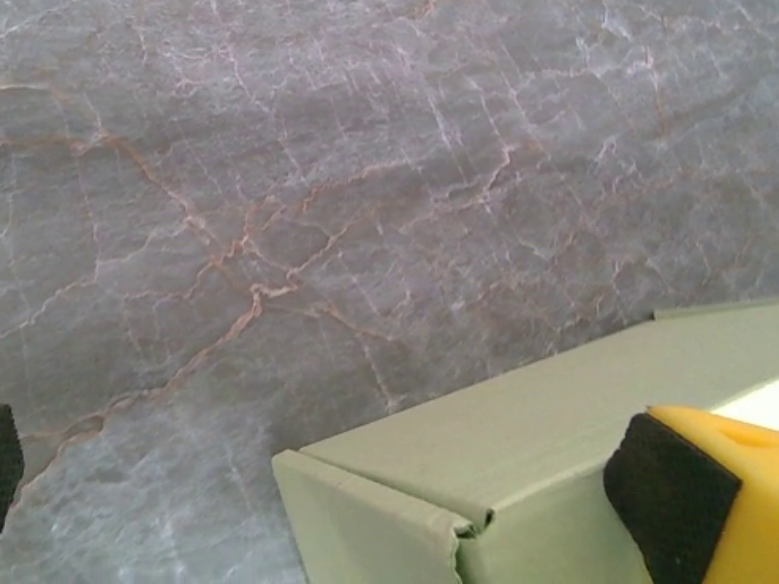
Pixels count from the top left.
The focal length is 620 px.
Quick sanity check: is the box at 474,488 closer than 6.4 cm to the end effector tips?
yes
